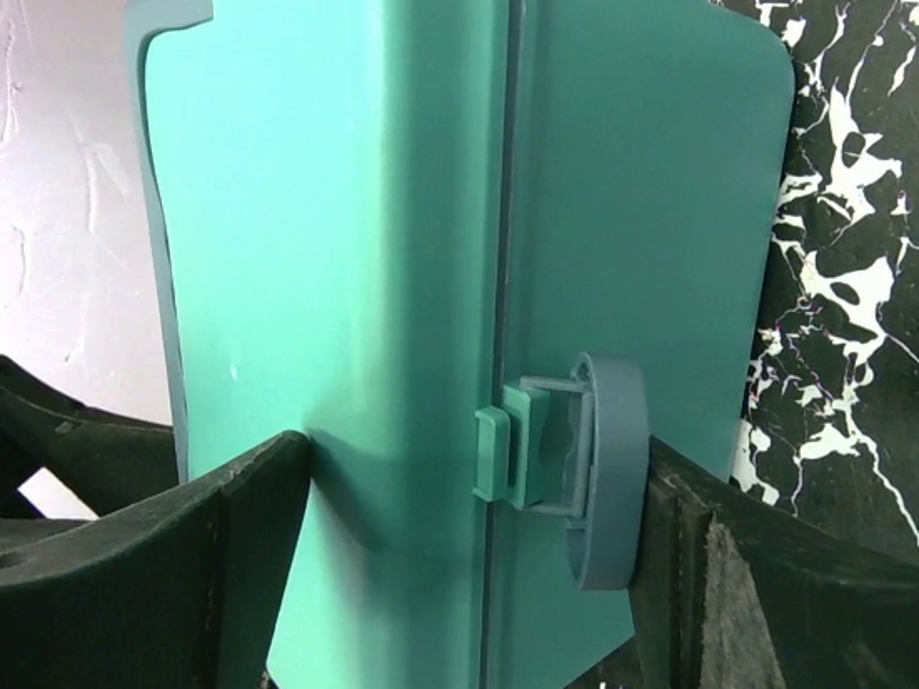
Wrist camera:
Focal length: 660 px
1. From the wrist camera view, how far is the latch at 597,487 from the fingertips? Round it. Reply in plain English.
4 centimeters.
